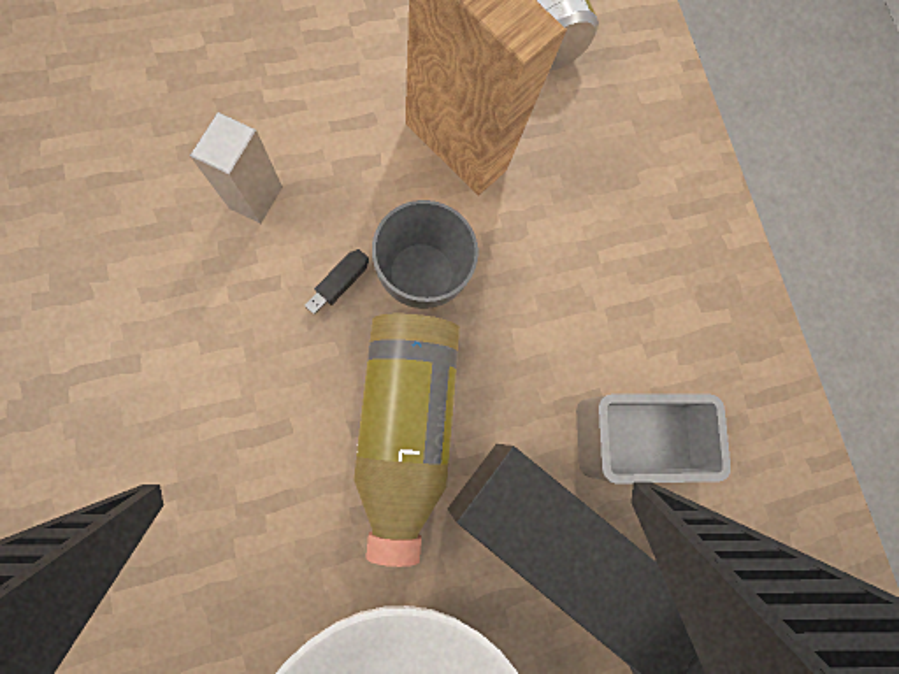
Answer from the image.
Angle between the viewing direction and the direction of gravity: 12°
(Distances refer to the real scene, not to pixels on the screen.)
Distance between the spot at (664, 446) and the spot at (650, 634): 11.4 centimetres
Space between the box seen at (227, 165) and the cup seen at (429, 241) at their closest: 7.9 centimetres
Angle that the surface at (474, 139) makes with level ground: 90°
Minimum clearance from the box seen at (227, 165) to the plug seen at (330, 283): 5.9 centimetres
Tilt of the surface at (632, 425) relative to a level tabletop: 0°
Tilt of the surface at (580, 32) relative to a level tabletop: 90°
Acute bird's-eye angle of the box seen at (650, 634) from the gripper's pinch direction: 39°
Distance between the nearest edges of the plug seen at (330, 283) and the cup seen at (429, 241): 1.0 centimetres
